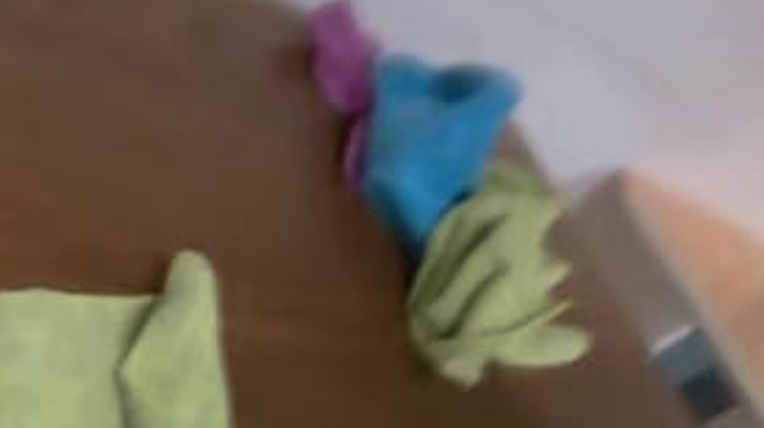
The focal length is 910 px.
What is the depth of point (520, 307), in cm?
64.1
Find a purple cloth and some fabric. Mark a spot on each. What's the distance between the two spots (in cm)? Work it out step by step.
Purple cloth: at (345, 54), depth ~ 74.4 cm
Fabric: at (445, 109), depth ~ 67.9 cm
Gap in the image plane ~ 9.6 cm
Depth gap = 74.4 - 67.9 = 6.5 cm
Distance = sqrt(gap in the image plane**2 + depth gap**2) = sqrt(9.6**2 + 6.5**2) = 11.6 cm
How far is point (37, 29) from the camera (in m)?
0.494
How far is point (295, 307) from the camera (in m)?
0.533
